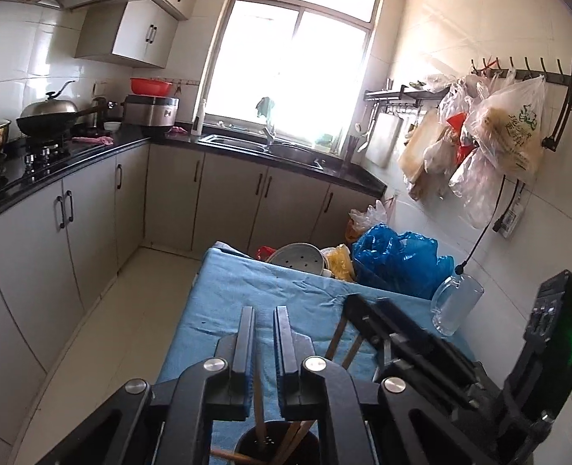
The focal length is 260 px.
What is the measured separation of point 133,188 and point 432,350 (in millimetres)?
1450

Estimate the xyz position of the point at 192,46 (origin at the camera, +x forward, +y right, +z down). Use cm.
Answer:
(143.5, -65.1, -139.3)

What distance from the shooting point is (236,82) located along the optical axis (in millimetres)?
1693

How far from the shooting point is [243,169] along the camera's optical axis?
4.523ft

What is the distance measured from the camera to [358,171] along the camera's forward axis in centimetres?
178.1

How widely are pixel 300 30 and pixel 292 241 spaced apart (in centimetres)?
161.1

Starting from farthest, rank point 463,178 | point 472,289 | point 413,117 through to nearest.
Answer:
point 413,117 > point 463,178 > point 472,289

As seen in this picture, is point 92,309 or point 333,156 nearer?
point 92,309

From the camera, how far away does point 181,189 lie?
1407 mm

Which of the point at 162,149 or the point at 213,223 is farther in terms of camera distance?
the point at 213,223

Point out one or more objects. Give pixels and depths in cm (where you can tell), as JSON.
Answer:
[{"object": "lidded wok", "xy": [48, 117]}, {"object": "rice cooker", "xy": [151, 111], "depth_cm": 114.5}, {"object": "sink", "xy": [234, 140]}, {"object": "bright window", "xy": [288, 65]}, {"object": "black counter", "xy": [59, 165], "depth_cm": 60.3}]

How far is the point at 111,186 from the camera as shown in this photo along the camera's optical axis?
0.975 m

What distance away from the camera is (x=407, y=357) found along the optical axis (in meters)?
0.108

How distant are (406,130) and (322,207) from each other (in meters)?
0.690

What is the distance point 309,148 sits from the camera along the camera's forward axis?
1.869 meters

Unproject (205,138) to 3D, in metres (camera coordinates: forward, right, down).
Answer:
(1.445, -0.485, -0.581)

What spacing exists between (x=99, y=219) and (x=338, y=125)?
172.9 cm

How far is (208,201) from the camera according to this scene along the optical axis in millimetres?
1450
